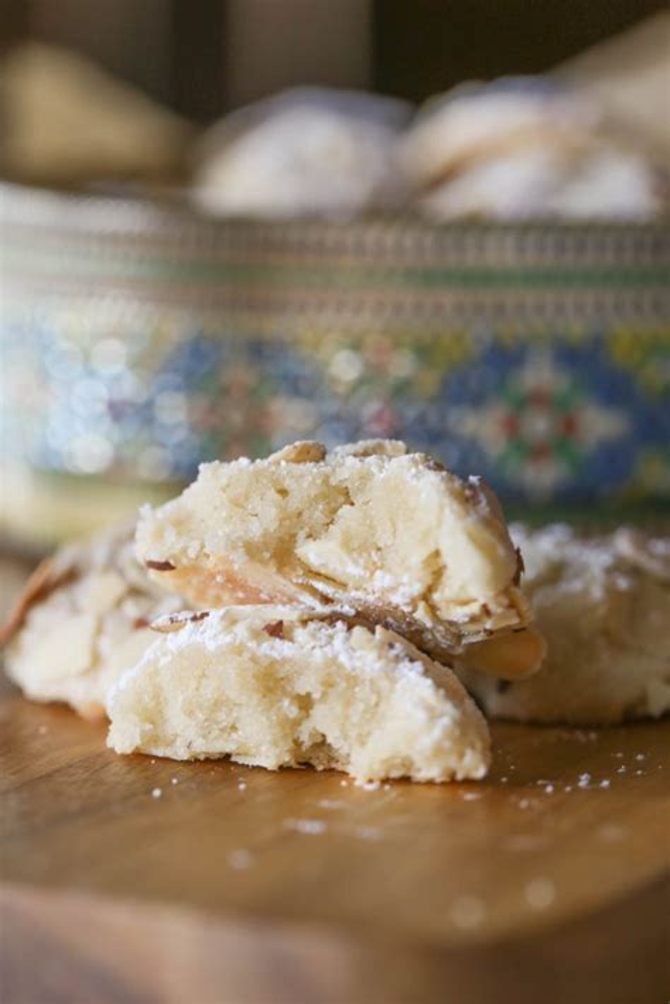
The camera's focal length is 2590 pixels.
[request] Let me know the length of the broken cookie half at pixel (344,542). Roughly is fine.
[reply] 5 cm
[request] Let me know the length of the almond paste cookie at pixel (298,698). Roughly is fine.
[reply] 5 cm
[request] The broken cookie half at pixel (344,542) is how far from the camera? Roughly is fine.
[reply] 33 cm
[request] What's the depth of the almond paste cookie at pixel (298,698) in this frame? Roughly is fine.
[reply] 33 cm
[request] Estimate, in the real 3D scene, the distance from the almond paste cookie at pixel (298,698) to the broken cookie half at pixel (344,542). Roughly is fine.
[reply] 2 cm
